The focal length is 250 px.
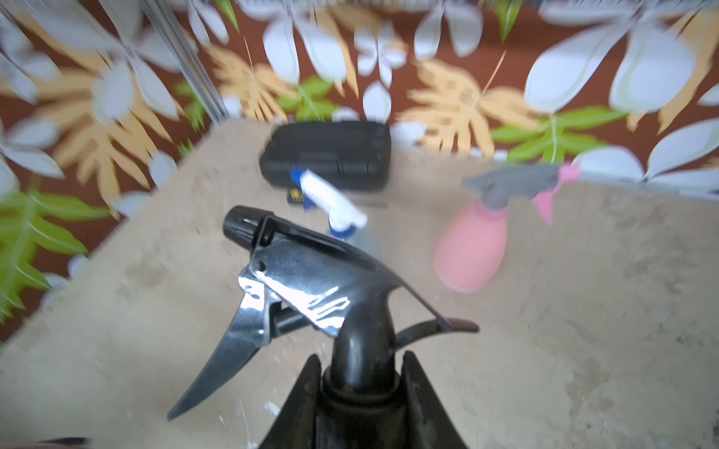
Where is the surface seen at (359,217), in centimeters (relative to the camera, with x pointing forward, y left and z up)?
(26.0, -0.1, 0.6)

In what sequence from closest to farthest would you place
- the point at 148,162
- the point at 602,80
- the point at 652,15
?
the point at 652,15
the point at 602,80
the point at 148,162

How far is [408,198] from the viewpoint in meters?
0.473

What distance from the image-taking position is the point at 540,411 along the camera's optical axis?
289mm

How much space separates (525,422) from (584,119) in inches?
16.95

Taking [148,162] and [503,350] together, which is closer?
[503,350]

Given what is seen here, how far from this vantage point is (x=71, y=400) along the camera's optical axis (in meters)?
0.356

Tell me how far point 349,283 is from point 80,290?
24.35 inches

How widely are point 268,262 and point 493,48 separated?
18.05 inches

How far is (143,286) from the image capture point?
440 millimetres

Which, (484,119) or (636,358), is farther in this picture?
(484,119)

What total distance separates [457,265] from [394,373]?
10.56 inches

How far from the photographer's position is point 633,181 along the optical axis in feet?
1.485

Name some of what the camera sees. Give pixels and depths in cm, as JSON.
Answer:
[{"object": "black nozzle", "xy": [311, 279], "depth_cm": 9.7}, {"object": "pink bottle", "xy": [471, 252], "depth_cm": 29.9}]

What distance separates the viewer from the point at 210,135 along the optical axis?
660mm

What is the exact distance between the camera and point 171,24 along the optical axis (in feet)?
1.824

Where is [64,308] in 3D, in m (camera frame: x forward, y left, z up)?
(0.437, 0.510, -0.136)

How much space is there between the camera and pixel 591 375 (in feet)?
0.986
